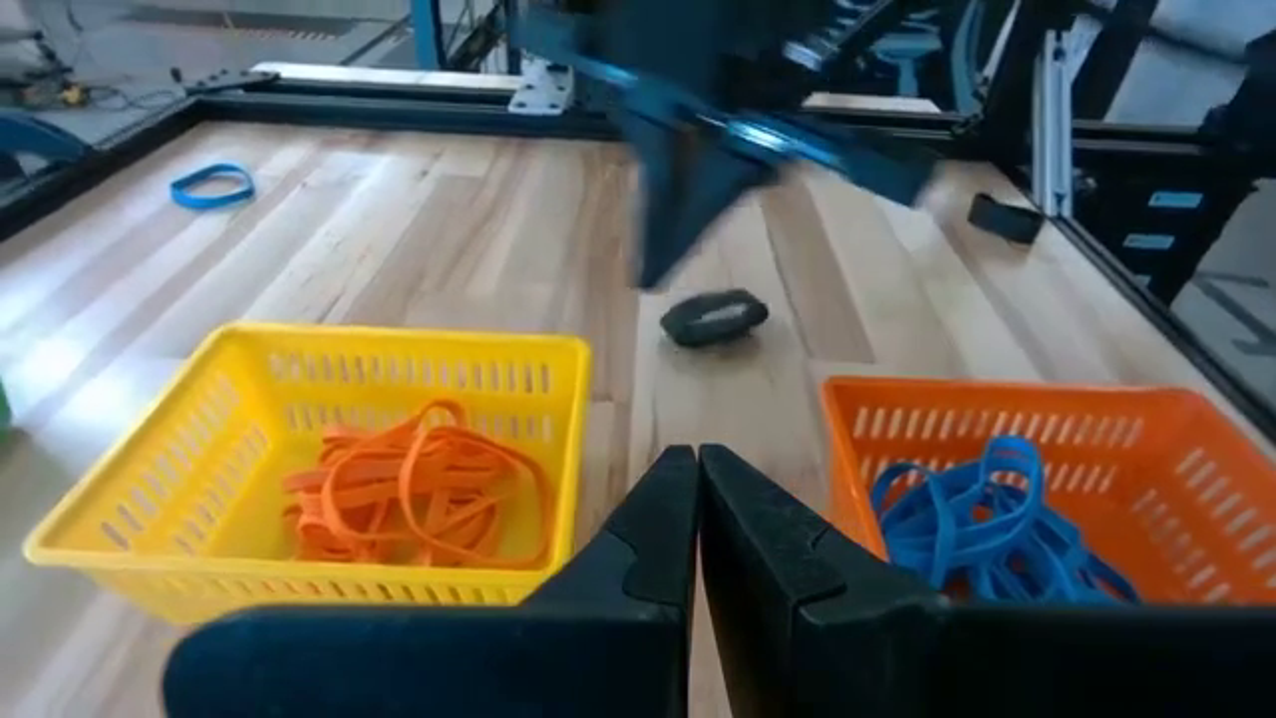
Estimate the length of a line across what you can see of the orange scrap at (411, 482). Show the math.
True span: about 9.6 cm
Edge pixels: (288, 477), (549, 488)
Span in pixels = sqrt((549 - 288)^2 + (488 - 477)^2) = 261 px
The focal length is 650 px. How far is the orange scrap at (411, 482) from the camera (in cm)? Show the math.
Distance = focal length * true span / span in pixels = 650 * 9.6 / 261 = 23.9 cm
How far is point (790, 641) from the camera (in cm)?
6.0
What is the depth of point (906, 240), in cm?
46.3
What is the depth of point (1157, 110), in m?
2.281
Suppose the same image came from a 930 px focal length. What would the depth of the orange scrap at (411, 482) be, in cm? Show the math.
Distance = focal length * true span / span in pixels = 930 * 9.6 / 261 = 34.2 cm
